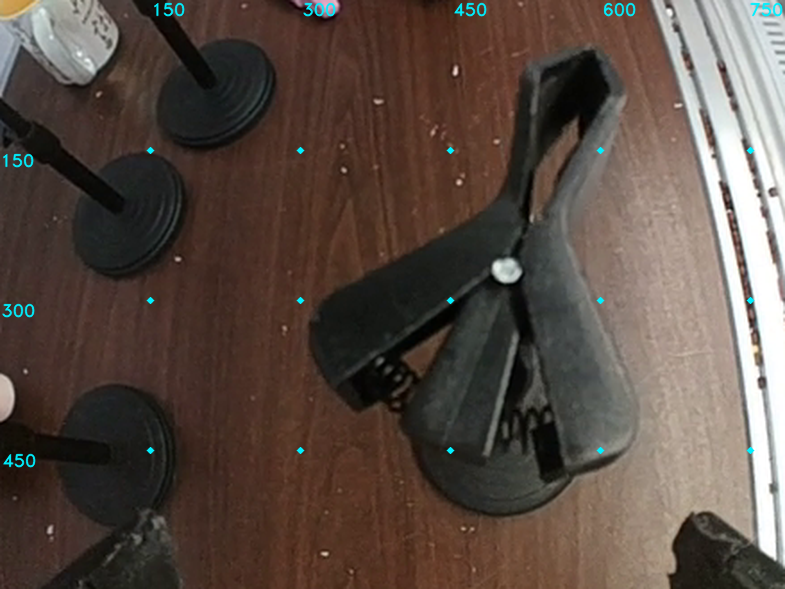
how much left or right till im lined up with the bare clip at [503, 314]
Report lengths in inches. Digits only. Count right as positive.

+0.4

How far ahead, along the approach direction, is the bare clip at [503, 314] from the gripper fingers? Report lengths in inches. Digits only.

0.6

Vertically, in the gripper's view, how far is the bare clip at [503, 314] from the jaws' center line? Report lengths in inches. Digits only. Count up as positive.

+1.6

